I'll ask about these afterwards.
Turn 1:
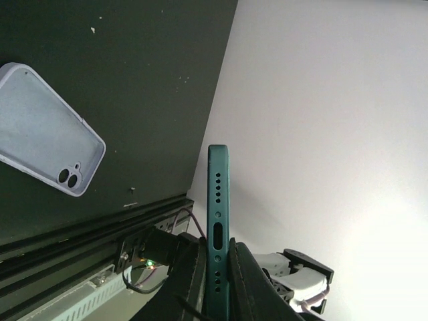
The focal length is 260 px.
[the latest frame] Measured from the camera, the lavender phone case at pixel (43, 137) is 253 millimetres away.
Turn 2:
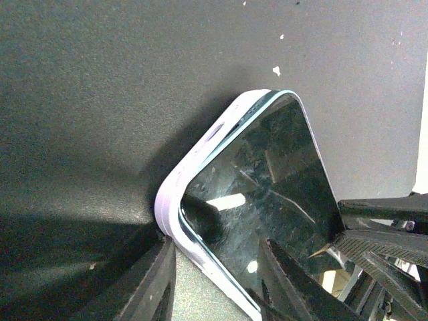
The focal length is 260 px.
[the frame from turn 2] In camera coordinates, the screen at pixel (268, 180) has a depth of 114 millimetres.
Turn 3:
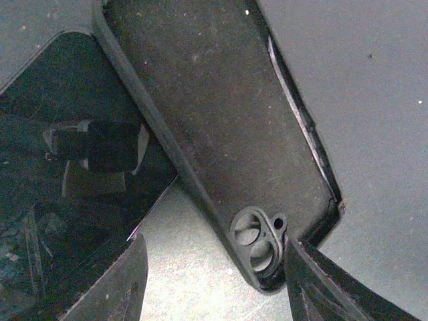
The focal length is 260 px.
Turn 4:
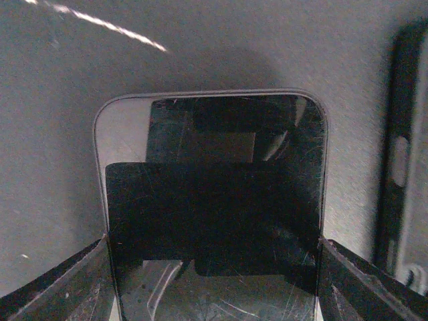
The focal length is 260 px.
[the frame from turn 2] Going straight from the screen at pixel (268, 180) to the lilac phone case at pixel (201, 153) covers 37 millimetres.
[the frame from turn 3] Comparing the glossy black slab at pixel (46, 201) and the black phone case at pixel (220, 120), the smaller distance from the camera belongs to the glossy black slab.
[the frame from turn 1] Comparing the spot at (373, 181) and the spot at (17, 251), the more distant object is the spot at (373, 181).
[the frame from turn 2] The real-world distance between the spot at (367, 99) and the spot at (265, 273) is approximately 233 millimetres.
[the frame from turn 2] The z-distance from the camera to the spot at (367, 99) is 248 millimetres.
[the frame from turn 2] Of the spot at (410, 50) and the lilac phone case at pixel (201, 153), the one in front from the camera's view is the lilac phone case at pixel (201, 153).
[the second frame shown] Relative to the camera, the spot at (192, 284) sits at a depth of 108 millimetres.
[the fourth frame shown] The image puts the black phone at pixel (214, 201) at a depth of 80 millimetres.
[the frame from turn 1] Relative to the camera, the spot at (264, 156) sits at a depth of 794 millimetres.
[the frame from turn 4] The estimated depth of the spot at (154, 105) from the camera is 76 millimetres.
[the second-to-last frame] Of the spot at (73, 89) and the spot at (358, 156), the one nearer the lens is the spot at (73, 89).
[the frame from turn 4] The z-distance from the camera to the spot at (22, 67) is 78 millimetres.
